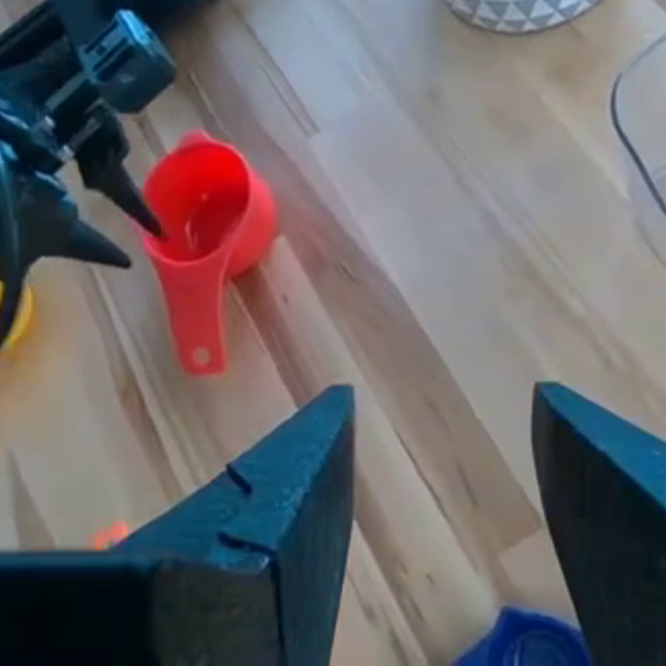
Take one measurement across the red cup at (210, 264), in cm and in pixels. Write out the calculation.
Real size ≈ 14.2 cm
Edges: (210, 139), (210, 374)
Size in pixels = 374 − 139 = 235 px
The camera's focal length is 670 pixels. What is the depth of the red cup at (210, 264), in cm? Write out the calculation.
Depth = focal length × real size ÷ size in pixels = 670 × 14.2 ÷ 235 = 40.5 cm
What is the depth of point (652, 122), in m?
0.381
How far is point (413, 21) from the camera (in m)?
0.448
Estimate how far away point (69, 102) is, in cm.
31.6
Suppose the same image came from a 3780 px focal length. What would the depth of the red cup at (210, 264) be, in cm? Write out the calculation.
Depth = focal length × real size ÷ size in pixels = 3780 × 14.2 ÷ 235 = 228.4 cm
